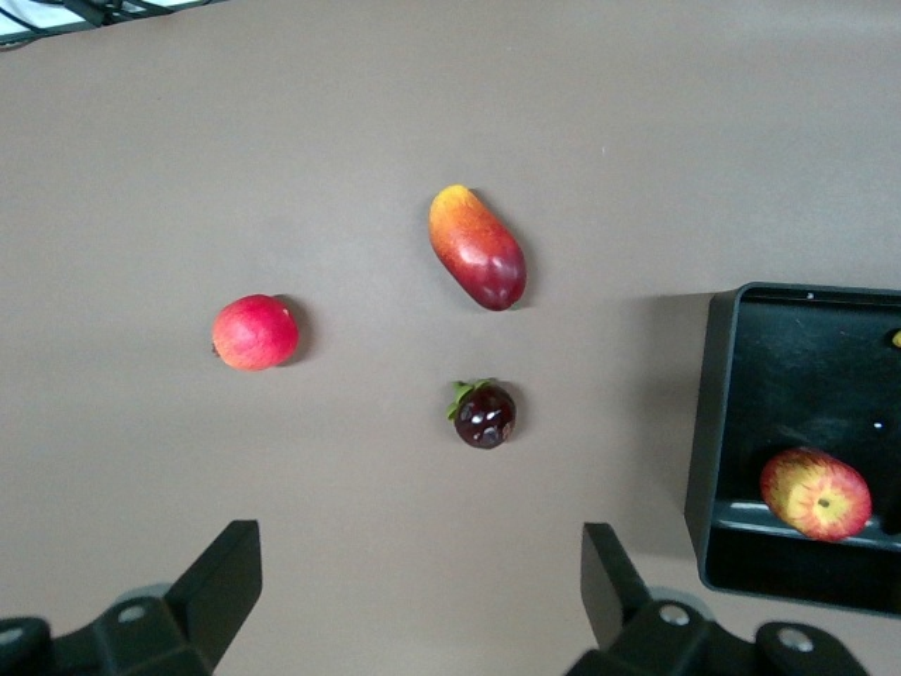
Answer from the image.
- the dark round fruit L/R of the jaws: right
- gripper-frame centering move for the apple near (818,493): 302 millimetres right and 81 millimetres down
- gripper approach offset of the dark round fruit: 331 millimetres
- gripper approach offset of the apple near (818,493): 264 millimetres
